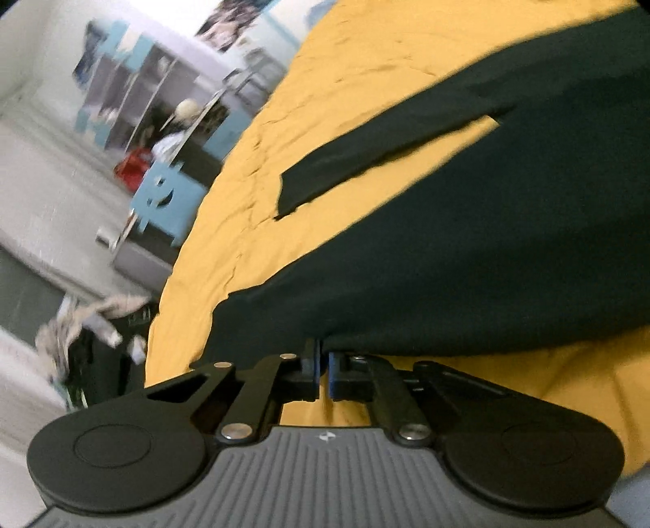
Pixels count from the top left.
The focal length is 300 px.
Which of the blue chair at (166, 199) and pixel (113, 379) is at the front, depth-wise? Reply in plain English. -> The blue chair at (166, 199) and pixel (113, 379) differ in depth, and the closer of them is pixel (113, 379).
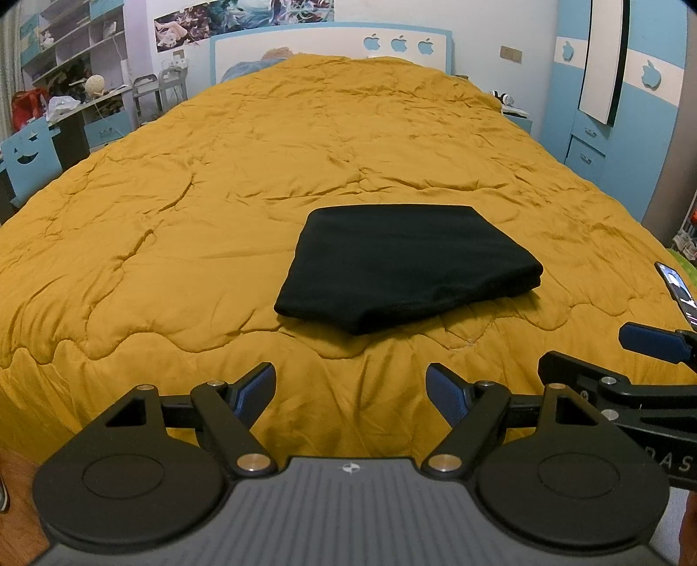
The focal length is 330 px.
Which of the mustard quilt at (182, 210) and pixel (547, 284) is at the front, depth-wise? Reply in plain English. -> The mustard quilt at (182, 210) and pixel (547, 284) differ in depth, and the closer of them is pixel (547, 284).
